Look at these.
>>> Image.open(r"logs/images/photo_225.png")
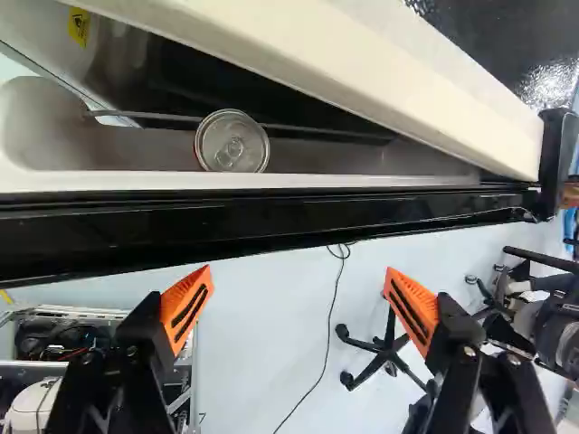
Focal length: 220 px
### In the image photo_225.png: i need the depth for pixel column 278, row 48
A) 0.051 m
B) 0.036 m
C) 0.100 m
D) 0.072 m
C)

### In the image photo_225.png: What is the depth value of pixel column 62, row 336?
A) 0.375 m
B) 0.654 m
B)

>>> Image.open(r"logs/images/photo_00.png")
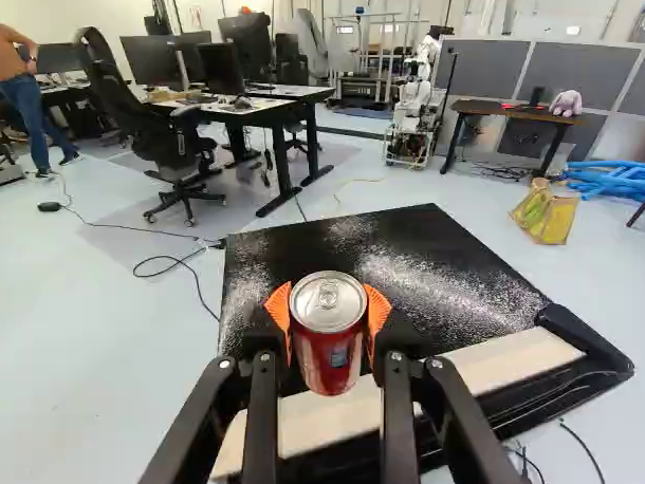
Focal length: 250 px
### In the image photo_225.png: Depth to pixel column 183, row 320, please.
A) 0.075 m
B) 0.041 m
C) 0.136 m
C)

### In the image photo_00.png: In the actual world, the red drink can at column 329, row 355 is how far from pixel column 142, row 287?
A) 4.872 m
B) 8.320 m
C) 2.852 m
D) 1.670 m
D)

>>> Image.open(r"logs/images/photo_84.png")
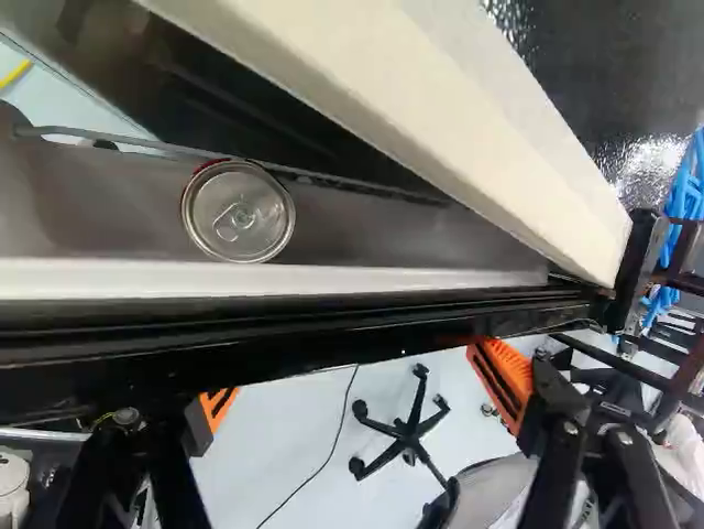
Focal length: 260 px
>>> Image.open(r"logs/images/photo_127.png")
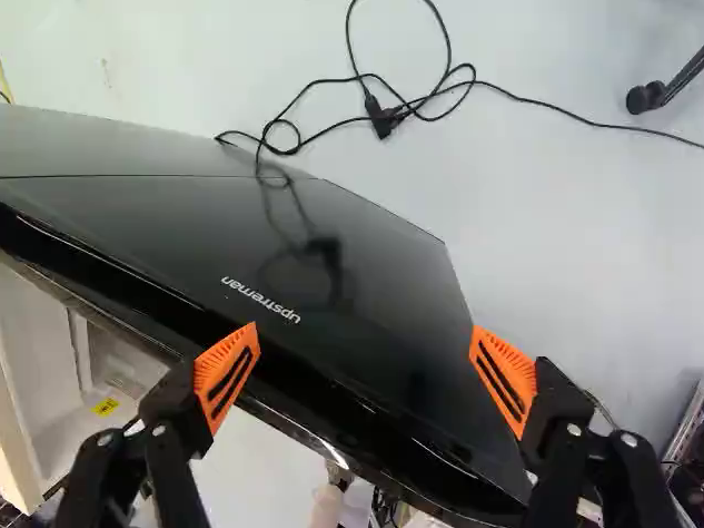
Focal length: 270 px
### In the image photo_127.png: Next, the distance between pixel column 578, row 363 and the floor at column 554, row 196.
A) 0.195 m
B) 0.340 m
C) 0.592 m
C)

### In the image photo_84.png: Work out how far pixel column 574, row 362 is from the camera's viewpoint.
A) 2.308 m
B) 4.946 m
A)

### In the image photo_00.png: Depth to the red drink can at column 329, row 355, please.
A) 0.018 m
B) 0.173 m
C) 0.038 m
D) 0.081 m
B)

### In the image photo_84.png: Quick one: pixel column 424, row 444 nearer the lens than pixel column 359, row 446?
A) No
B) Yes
A)

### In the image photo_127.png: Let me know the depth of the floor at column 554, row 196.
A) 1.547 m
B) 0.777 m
B)

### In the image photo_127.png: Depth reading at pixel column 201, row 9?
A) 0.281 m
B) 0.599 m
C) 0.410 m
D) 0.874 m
D)

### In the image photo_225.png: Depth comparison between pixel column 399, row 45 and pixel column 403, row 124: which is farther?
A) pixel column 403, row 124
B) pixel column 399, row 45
A)

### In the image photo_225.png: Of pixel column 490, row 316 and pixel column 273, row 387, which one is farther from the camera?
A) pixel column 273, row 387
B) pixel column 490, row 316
B)

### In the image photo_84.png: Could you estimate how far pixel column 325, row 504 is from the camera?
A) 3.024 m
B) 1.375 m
B)

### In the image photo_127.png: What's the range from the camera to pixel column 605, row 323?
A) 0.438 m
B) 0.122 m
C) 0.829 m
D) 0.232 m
C)

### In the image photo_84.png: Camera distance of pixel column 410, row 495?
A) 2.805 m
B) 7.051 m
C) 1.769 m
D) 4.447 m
C)

